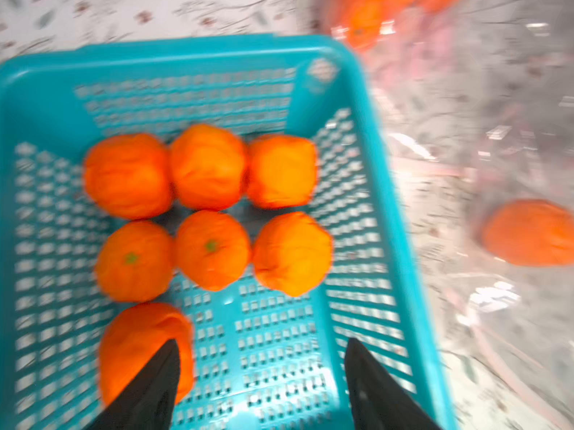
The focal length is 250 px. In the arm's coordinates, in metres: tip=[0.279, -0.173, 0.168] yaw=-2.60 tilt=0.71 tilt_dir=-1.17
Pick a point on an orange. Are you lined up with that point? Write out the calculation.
Orange: at (213, 244)
Going straight down, the gripper lands at: (242, 303)
Error right in the image ≈ -0.027 m
Error up in the image ≈ 0.049 m
Image right, in the arm's axes = (cos(yaw), sin(yaw)) = (cos(-2.60), sin(-2.60)) = (-0.857, -0.516)
Image up, in the arm's axes = (-sin(yaw), cos(yaw)) = (0.516, -0.857)
Move = error right × image right + error up × image up = -0.027 × (-0.857, -0.516) + 0.049 × (0.516, -0.857) = (0.048, -0.028) m
Goal = tip + move = (0.279, -0.173) + (0.048, -0.028) = (0.327, -0.201) m
Distance to move = √(0.048² + (-0.028)²) = 0.056 m
Lined up (within 0.02 m)? 0.056 ≥ 0.02, so no
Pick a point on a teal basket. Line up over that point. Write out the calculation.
Teal basket: at (252, 84)
Going straight down, the gripper lands at: (242, 303)
Error right in the image ≈ 0.001 m
Error up in the image ≈ 0.165 m
Image right, in the arm's axes = (cos(yaw), sin(yaw)) = (cos(-2.60), sin(-2.60)) = (-0.857, -0.516)
Image up, in the arm's axes = (-sin(yaw), cos(yaw)) = (0.516, -0.857)
Move = error right × image right + error up × image up = 0.001 × (-0.857, -0.516) + 0.165 × (0.516, -0.857) = (0.084, -0.142) m
Goal = tip + move = (0.279, -0.173) + (0.084, -0.142) = (0.363, -0.315) m
Distance to move = √(0.084² + (-0.142)²) = 0.165 m
Lined up to begin with (within 0.02 m)? 0.165 ≥ 0.02, so no
